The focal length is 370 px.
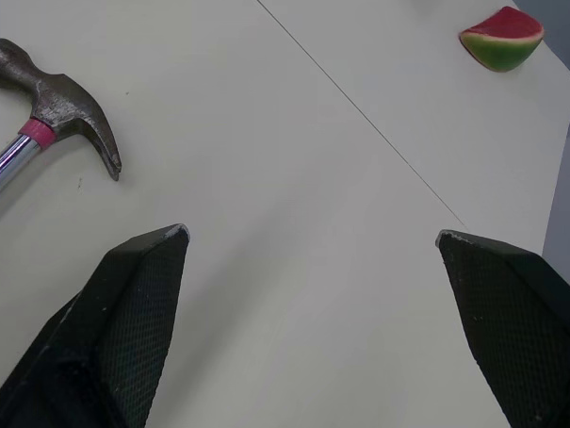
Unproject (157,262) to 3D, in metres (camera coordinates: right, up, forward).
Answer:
(-0.027, -0.010, 0.078)

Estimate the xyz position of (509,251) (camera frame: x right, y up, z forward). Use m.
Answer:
(0.046, -0.008, 0.076)

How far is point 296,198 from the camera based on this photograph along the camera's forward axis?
0.230 metres

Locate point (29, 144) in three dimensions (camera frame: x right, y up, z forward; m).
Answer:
(-0.109, 0.030, 0.158)

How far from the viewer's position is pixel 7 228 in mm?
153

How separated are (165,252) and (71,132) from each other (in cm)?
12.1

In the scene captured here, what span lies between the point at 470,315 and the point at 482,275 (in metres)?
0.012

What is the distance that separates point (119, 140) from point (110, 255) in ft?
0.427

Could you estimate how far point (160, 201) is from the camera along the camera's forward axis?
0.185 meters

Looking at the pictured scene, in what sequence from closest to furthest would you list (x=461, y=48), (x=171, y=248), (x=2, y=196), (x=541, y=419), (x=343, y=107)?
1. (x=541, y=419)
2. (x=171, y=248)
3. (x=2, y=196)
4. (x=343, y=107)
5. (x=461, y=48)

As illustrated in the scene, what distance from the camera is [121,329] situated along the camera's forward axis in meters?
0.061

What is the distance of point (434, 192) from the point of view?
0.307m

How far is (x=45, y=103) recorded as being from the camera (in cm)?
16.3

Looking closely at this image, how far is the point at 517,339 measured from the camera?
2.70 inches

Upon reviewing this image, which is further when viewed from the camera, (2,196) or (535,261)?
(2,196)

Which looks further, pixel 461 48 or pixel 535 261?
pixel 461 48

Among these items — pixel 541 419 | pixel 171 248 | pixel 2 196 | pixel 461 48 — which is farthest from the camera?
pixel 461 48

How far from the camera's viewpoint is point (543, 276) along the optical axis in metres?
0.067

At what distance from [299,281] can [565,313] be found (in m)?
0.159

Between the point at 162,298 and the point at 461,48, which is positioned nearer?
the point at 162,298

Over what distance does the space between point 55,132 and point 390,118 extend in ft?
0.796

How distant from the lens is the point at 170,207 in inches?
7.34

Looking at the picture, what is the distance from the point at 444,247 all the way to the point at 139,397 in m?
0.081
